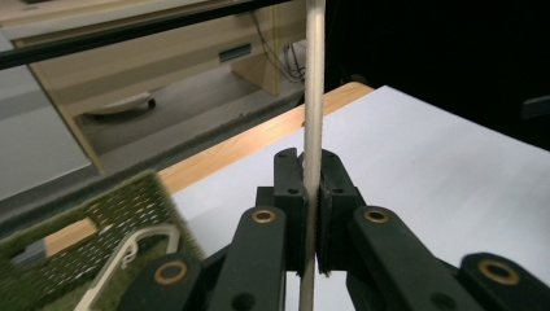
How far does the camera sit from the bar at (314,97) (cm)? 8.2 cm.
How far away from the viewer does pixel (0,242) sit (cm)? 29.3 cm.
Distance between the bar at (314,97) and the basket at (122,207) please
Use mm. 357 mm.
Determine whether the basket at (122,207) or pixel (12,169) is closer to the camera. The basket at (122,207).
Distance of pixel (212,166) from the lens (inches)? 22.3 in.
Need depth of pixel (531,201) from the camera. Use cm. 44.3 cm.
